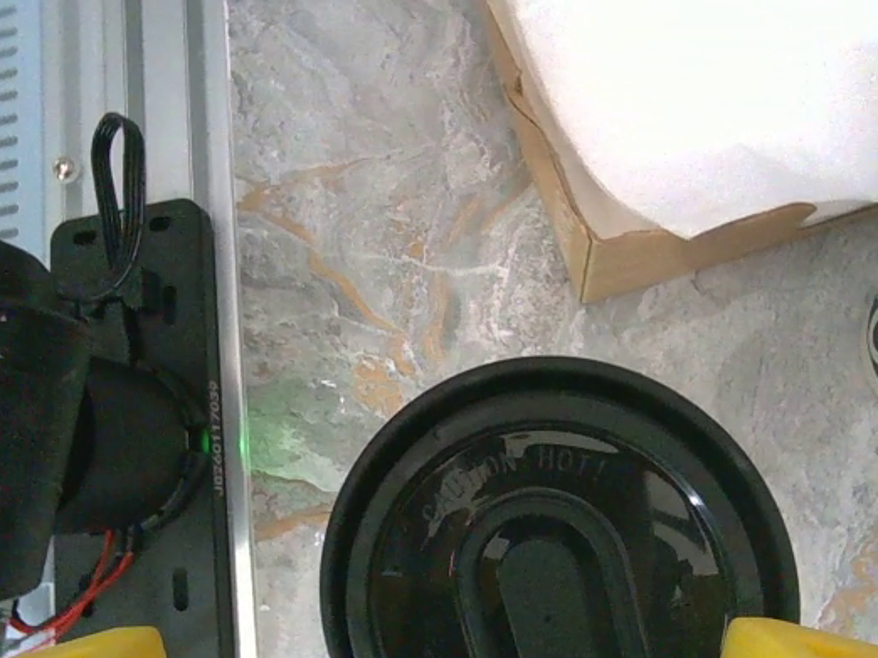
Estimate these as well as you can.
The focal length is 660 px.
<question>Along the viewing direction, how far away is the takeout coffee near x=554, y=573, in m?</question>
<answer>0.114</answer>
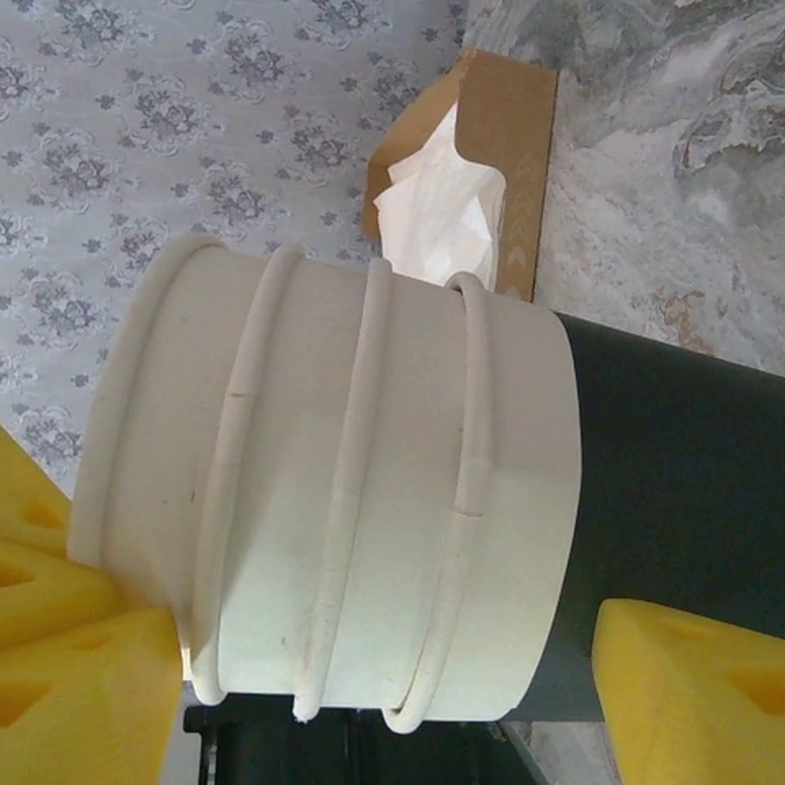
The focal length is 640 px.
<question>Along the viewing direction, how far away is the dark sleeve near x=705, y=491, in m?</question>
<answer>0.097</answer>
